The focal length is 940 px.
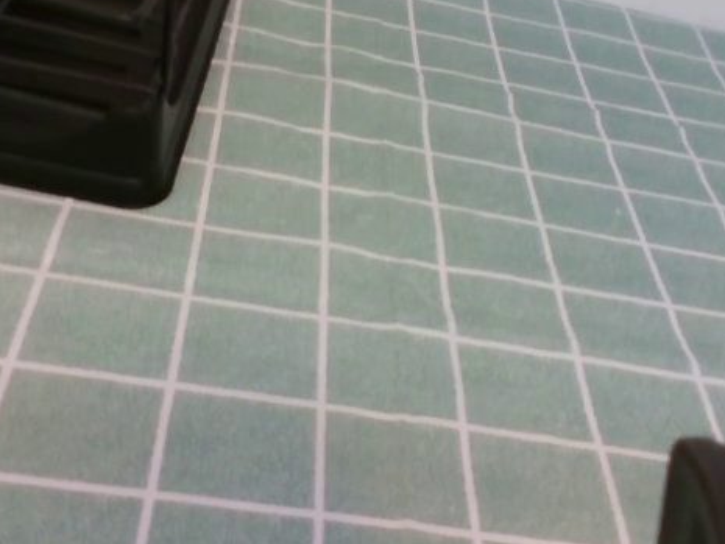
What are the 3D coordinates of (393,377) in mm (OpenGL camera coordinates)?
(11, -36, -323)

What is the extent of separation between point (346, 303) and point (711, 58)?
345 mm

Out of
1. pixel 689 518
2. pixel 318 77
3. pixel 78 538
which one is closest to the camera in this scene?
pixel 689 518

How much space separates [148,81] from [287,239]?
0.082 m

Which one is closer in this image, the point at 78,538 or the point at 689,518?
the point at 689,518

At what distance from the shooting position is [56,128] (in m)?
0.331

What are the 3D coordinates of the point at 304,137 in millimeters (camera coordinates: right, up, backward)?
(-25, 59, -407)

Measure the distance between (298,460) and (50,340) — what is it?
0.086 m

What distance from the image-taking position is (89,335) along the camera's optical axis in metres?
0.301

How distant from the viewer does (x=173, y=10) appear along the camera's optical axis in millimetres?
329

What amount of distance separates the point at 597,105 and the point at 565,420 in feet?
0.731

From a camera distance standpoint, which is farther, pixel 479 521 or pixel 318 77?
pixel 318 77

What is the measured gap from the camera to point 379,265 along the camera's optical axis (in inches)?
14.22

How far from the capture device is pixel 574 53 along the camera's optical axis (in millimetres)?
530

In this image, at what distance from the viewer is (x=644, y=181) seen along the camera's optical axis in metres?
0.455

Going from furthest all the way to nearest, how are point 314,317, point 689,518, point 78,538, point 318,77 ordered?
1. point 318,77
2. point 314,317
3. point 78,538
4. point 689,518

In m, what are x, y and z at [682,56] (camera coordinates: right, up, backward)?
(0.190, 0.128, -0.562)

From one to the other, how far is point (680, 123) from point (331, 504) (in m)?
0.323

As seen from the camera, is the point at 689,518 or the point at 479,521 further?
the point at 479,521

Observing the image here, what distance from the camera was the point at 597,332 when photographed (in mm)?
367

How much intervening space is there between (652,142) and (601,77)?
0.057m

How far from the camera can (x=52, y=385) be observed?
285 mm

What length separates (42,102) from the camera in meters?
0.325
